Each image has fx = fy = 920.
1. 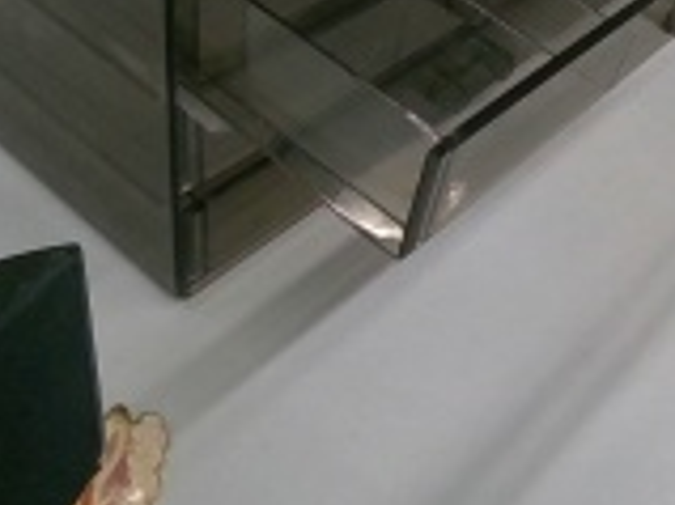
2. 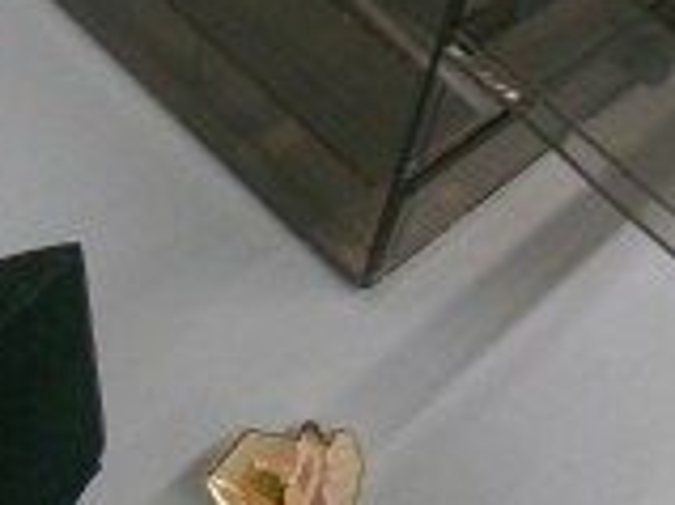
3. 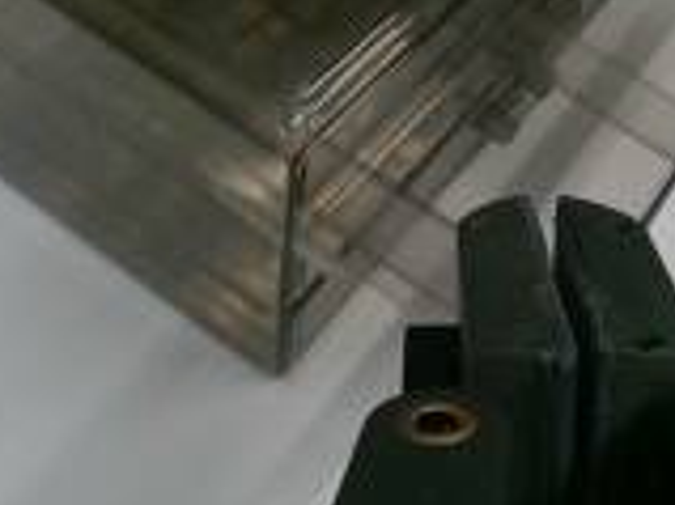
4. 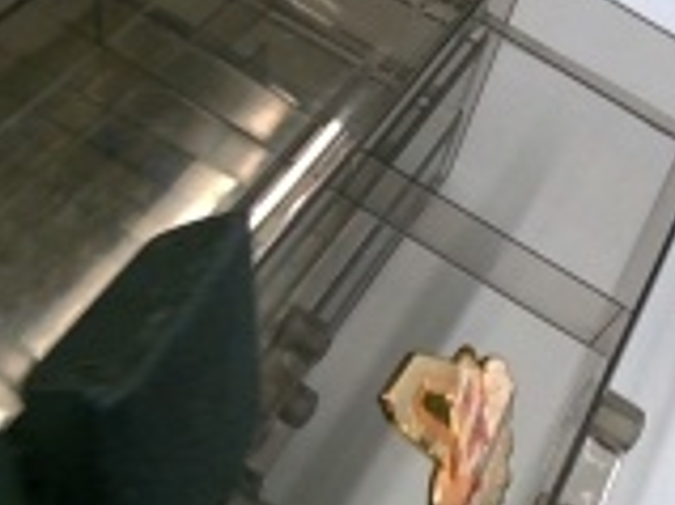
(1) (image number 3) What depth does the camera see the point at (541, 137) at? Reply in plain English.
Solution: The point at (541, 137) is at a depth of 12.5 inches.
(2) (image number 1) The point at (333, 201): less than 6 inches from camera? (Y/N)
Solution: N
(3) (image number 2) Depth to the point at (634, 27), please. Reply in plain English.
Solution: From the look of it, the point at (634, 27) is 5.1 inches from the camera.
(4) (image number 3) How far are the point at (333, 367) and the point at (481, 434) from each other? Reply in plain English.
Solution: Straight-line distance, the point at (333, 367) to the point at (481, 434): 7.9 inches.
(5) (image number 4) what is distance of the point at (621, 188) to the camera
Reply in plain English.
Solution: The distance between the lens and the point at (621, 188) is 12.4 inches.
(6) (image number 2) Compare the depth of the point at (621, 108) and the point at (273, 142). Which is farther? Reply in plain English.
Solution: When the point at (621, 108) and the point at (273, 142) are compared by camera distance, the farther is the point at (273, 142).
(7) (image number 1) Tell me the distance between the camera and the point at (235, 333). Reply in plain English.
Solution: The point at (235, 333) is at a depth of 9.9 inches.
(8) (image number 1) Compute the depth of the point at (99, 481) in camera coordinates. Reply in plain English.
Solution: The range from the camera to the point at (99, 481) is 8.4 inches.
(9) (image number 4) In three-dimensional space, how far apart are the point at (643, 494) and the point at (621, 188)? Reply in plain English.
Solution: The point at (643, 494) and the point at (621, 188) are 4.3 inches apart.
